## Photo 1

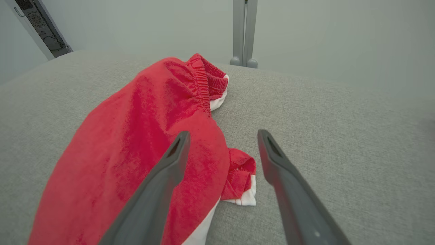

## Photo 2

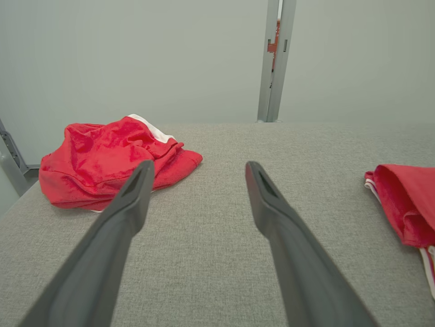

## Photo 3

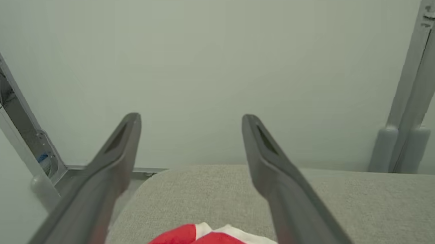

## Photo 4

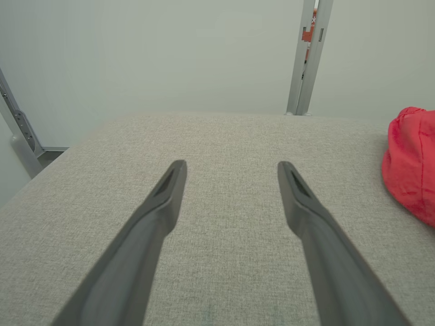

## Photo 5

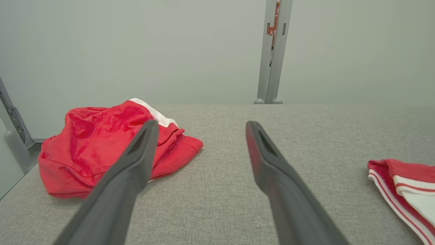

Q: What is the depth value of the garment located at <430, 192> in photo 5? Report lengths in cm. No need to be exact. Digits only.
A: 24
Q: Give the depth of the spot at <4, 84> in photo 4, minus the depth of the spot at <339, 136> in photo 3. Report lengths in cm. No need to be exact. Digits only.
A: 12
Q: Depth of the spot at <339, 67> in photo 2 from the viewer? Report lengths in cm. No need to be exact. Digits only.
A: 72
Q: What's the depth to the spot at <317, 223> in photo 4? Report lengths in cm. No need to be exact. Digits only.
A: 7
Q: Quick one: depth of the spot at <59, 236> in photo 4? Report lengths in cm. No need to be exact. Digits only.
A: 22
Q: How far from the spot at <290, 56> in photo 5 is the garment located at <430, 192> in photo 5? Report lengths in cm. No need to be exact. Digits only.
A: 57
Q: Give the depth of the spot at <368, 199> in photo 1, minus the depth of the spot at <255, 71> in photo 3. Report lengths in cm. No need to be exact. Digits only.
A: -40
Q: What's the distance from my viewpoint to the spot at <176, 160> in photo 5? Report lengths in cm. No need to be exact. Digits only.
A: 28
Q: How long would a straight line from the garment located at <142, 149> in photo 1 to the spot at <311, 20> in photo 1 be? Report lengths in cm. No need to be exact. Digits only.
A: 58
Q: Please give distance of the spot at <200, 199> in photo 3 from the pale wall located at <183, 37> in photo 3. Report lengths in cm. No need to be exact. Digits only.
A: 35
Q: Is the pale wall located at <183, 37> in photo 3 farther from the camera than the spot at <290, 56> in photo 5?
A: no
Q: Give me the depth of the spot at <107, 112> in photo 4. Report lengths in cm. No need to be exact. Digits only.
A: 79
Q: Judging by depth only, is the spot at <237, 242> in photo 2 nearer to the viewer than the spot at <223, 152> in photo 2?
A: yes
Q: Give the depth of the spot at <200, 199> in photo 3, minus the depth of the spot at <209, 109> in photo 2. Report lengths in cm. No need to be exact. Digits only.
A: -45
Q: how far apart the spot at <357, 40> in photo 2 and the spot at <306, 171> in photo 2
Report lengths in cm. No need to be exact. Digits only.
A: 60
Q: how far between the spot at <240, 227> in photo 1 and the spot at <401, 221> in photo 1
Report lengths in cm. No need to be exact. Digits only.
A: 13
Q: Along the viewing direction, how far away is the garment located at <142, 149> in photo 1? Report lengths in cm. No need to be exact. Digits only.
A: 13
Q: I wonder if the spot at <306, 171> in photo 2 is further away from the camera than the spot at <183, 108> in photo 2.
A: no
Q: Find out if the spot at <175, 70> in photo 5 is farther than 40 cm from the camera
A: yes
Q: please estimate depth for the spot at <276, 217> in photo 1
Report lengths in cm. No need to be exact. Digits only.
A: 14
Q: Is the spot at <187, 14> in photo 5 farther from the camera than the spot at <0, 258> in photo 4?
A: yes
